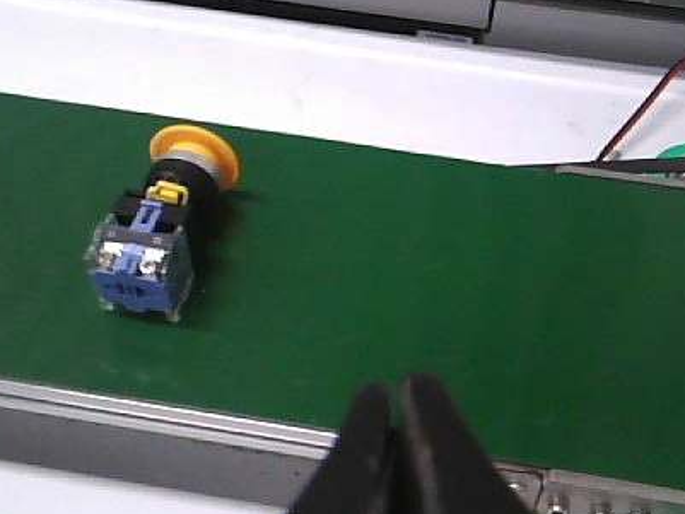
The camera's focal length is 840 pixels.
<question>What's the camera's distance to the surface at (455, 57)? Answer in a sentence.</question>
<answer>In camera coordinates, the surface at (455, 57) has a depth of 55.1 centimetres.</answer>
<question>Give me the depth of the surface at (595, 46). Answer in a sentence.</question>
<answer>Measured from the camera, the surface at (595, 46) is 55.1 centimetres away.</answer>
<question>Tell me the distance between the surface at (180, 419) and the surface at (130, 255). Answer in a sentence.</question>
<answer>The distance separating the surface at (180, 419) and the surface at (130, 255) is roughly 6.2 centimetres.</answer>
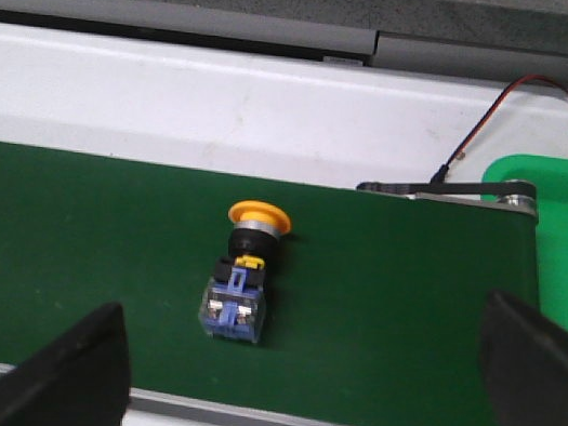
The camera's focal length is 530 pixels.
<question>What's the camera's distance to the surface at (420, 405)? Answer in a sentence.</question>
<answer>In camera coordinates, the surface at (420, 405) has a depth of 28.5 centimetres.</answer>
<question>Give me the depth of the surface at (355, 76). Answer in a sentence.</question>
<answer>Measured from the camera, the surface at (355, 76) is 49.9 centimetres away.</answer>
<question>Tell me the distance between the surface at (225, 396) and the surface at (440, 425). Answer in a sentence.</question>
<answer>The distance separating the surface at (225, 396) and the surface at (440, 425) is roughly 11.3 centimetres.</answer>
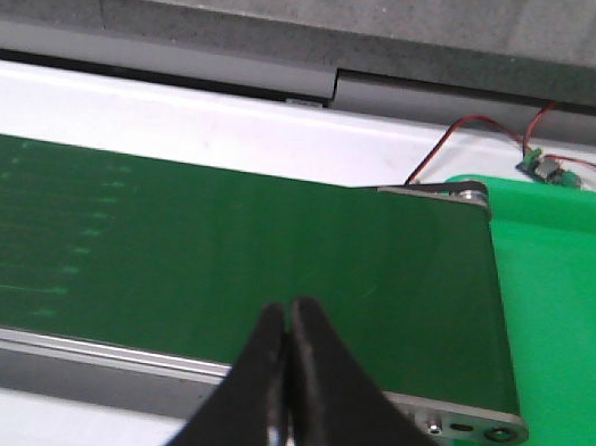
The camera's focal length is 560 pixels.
<question>What's the camera's distance to the surface at (128, 229)? Answer in a sentence.</question>
<answer>In camera coordinates, the surface at (128, 229) has a depth of 35.1 centimetres.</answer>
<question>Give me the depth of the surface at (139, 390). Answer in a sentence.</question>
<answer>Measured from the camera, the surface at (139, 390) is 33.4 centimetres away.</answer>
<question>Tell me the distance between the surface at (478, 30) and the surface at (128, 229). Answer in a sentence.</question>
<answer>The distance separating the surface at (478, 30) and the surface at (128, 229) is roughly 37.2 centimetres.</answer>
